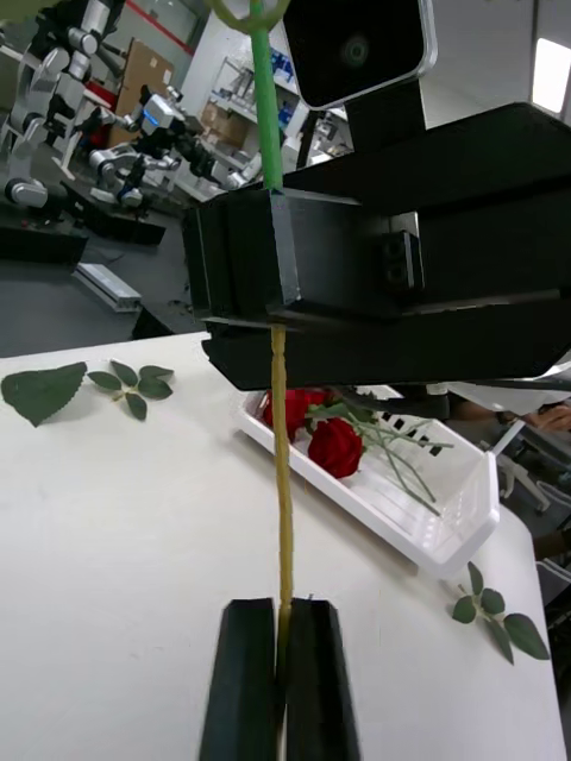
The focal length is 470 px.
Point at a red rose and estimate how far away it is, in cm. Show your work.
Pixel: (336, 447)
Endpoints: (313, 438), (360, 456)
Span in the image = √((360 − 313)² + (456 − 438)²) = 50 px
Physical span ≈ 6.9 cm
Depth = focal length × physical span / span in the image = 470 × 6.9 / 50 = 64.9 cm
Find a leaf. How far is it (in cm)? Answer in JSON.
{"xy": [36, 397], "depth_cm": 49.6}
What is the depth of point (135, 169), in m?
3.50
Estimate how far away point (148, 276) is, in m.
3.31
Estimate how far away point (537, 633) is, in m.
0.59
